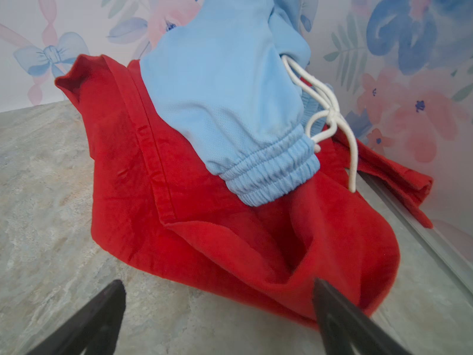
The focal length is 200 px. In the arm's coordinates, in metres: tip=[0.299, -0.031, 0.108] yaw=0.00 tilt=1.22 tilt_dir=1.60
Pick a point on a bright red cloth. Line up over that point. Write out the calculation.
Bright red cloth: at (227, 234)
Where the gripper would land: (229, 326)
Gap right in the picture ≈ 0.004 m
Gap up in the picture ≈ 0.036 m
Picture right, in the arm's axes = (cos(yaw), sin(yaw)) = (cos(0.00), sin(0.00)) = (1.000, 0.000)
Picture up, in the arm's axes = (-sin(yaw), cos(yaw)) = (0.000, 1.000)
Move = gap right × picture right + gap up × picture up = 0.004 × (1.000, 0.000) + 0.036 × (0.000, 1.000) = (0.004, 0.036) m
Goal = tip + move = (0.299, -0.031) + (0.004, 0.036) = (0.303, 0.005) m
Distance to move = √(0.004² + 0.036²) = 0.036 m
Already lined up (within 0.02 m)? 0.036 ≥ 0.02, so no
